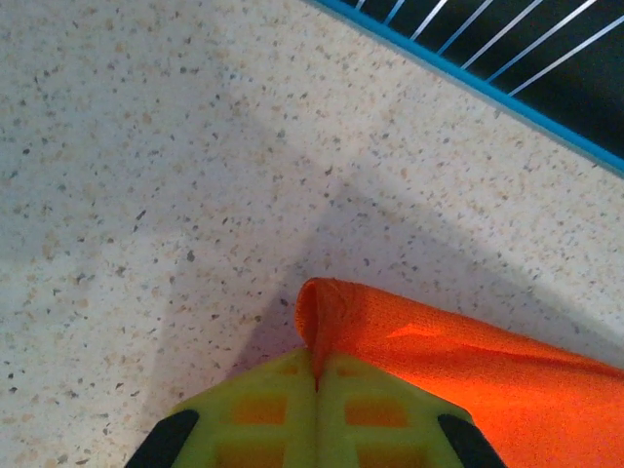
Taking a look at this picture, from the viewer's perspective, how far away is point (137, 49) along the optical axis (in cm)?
16.6

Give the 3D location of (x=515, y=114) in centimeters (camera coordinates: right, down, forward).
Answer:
(12.4, -7.2, 22.9)

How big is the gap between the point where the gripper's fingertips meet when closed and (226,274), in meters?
0.081

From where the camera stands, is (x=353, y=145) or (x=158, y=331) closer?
(x=158, y=331)

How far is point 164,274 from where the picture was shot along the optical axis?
0.156 m

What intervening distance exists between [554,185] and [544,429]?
0.443 ft

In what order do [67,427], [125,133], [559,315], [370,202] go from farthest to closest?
[559,315] → [370,202] → [125,133] → [67,427]

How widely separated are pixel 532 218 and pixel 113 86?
225 millimetres

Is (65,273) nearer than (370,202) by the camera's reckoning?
Yes

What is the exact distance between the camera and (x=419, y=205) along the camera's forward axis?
196 millimetres

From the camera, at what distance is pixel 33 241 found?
144 mm

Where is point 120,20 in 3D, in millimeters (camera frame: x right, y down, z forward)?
(-85, -94, 166)

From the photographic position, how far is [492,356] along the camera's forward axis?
0.179 meters

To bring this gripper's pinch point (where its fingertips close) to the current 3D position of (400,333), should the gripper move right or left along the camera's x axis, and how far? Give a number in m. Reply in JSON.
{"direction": "right", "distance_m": 0.037}

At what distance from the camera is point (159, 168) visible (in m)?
0.162

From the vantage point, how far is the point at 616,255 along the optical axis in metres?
0.230

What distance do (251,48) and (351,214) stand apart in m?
0.094

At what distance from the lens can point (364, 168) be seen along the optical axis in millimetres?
190

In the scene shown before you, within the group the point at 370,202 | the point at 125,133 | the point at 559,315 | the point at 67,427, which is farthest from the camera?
the point at 559,315

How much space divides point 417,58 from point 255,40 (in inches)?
3.65

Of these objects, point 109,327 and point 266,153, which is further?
point 266,153

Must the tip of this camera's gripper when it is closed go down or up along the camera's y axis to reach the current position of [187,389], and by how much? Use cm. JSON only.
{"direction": "down", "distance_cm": 2.9}

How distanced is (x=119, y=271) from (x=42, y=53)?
0.315 feet

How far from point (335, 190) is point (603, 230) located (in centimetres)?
17.4

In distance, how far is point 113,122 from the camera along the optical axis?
159mm

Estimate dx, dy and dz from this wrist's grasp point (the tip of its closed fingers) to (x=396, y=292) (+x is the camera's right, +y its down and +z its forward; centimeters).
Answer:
(4.0, -0.5, 9.1)

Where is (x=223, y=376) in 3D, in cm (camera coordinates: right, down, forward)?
(-3.7, 5.9, 15.7)
